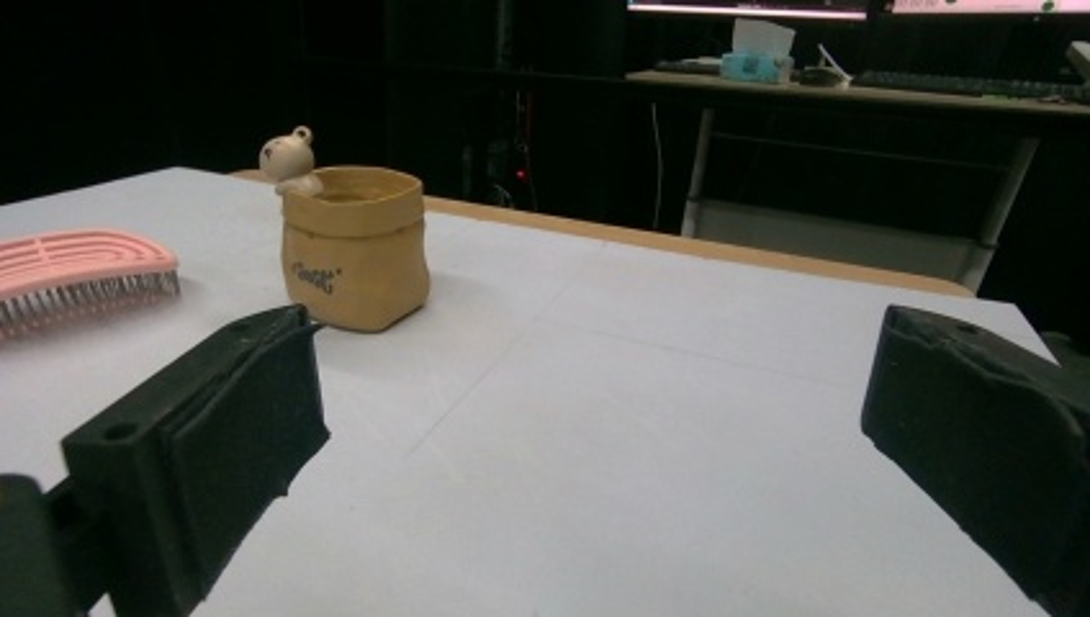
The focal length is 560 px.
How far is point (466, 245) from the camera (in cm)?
44.5
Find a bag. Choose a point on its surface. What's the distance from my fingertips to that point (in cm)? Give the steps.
Where the fingertips would meet: at (588, 340), depth ~ 11.2 cm
Bag: at (356, 245), depth ~ 29.2 cm
Forward = object depth - fingertip depth = 29.2 - 11.2 = 18.0 cm
Right of the fingertips ~ -10.7 cm
Down from the fingertips ~ -3.9 cm
Straight-line distance = sqrt(forward**2 + right**2 + down**2) = sqrt(18.0**2 + (-10.7)**2 + (-3.9)**2) = 21.3 cm
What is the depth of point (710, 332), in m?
0.333
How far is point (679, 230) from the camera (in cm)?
178.4
